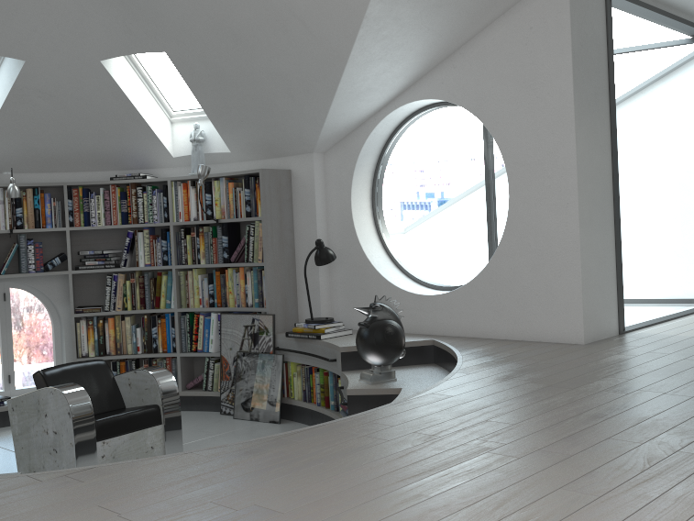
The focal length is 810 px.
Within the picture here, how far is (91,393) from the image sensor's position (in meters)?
5.35

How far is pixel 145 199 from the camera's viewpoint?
7116 millimetres

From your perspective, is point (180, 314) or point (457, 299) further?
point (180, 314)

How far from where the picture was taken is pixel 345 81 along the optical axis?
5687mm

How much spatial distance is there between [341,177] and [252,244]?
3.05ft

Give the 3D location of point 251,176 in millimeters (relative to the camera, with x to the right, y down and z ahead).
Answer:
(-803, -706, 6808)

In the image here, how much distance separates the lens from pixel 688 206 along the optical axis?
27.6 metres

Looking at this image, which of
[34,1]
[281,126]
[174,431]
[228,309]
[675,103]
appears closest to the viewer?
[174,431]

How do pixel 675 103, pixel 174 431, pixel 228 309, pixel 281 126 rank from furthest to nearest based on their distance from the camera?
pixel 675 103, pixel 228 309, pixel 281 126, pixel 174 431

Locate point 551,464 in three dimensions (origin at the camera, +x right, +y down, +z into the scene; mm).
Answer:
(679, 678, 2732)

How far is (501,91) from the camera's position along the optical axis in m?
5.63

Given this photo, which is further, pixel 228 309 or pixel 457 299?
pixel 228 309

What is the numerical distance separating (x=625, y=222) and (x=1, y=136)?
24.9 metres

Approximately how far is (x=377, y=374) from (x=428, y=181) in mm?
31817

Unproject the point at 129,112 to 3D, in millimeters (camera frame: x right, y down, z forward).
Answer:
(-1820, -1240, 6739)

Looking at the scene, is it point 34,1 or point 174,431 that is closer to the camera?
point 174,431

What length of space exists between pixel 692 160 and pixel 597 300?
80.2ft

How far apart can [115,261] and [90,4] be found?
7.65ft

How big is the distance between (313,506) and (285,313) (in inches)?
175

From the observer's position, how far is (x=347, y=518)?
7.53 feet

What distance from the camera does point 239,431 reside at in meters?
6.28

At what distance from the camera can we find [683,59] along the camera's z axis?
27.4 metres

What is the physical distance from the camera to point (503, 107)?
18.5 feet
